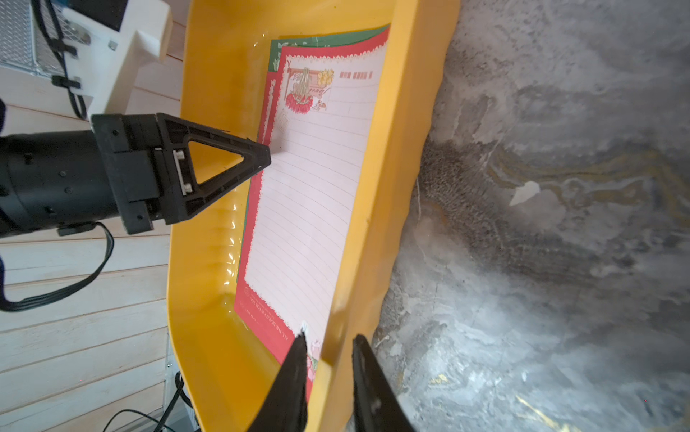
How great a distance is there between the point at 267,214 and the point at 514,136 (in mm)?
200

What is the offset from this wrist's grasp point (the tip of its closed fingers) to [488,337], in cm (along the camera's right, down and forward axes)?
(7.8, 0.7, 2.4)

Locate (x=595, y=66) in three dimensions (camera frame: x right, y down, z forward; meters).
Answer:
(0.105, -0.054, 0.095)

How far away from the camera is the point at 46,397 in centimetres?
43.6

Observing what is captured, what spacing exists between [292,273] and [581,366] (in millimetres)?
179

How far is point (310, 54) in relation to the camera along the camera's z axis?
19.9cm

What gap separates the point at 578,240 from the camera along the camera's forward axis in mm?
98

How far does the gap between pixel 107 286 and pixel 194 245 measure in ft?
1.080

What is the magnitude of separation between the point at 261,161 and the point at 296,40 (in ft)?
0.343

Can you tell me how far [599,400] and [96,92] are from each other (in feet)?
0.952

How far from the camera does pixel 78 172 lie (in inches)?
5.37

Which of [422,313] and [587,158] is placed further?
[422,313]

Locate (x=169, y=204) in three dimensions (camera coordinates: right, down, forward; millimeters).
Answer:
(-103, -5, 153)

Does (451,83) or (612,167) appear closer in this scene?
(612,167)

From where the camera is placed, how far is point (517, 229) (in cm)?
11.2

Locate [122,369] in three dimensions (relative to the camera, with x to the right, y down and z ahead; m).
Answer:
(-0.442, 0.310, 0.510)

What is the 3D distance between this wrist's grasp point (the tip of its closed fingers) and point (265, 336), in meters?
0.177

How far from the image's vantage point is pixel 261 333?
0.816ft

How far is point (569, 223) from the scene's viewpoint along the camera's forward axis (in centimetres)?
10.0

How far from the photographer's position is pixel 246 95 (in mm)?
260

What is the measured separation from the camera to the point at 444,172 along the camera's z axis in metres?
0.134

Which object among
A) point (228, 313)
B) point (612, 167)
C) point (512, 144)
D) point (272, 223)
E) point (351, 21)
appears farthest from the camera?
point (228, 313)

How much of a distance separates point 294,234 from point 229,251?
0.422 feet

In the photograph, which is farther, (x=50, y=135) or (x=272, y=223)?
(x=272, y=223)

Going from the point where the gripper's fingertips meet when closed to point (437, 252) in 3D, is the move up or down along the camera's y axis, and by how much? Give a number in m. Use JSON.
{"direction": "up", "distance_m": 0.029}

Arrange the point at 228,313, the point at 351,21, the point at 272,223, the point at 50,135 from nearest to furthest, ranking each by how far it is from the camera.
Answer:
the point at 50,135 → the point at 351,21 → the point at 272,223 → the point at 228,313

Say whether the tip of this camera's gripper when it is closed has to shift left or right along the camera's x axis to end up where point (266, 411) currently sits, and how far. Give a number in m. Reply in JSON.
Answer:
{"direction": "left", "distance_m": 0.017}
